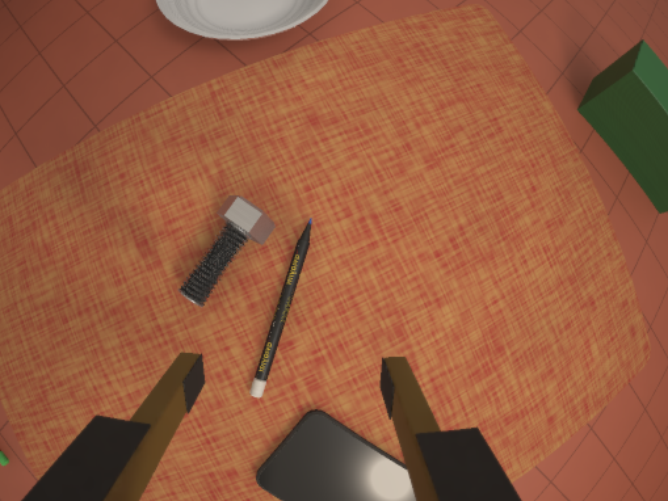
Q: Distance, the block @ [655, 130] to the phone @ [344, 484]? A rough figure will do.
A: 38 cm
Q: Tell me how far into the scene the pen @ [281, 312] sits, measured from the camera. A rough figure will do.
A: 24 cm
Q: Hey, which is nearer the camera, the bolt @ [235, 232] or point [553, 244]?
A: the bolt @ [235, 232]
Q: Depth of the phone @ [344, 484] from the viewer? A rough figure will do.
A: 23 cm
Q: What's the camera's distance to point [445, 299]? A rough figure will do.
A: 27 cm
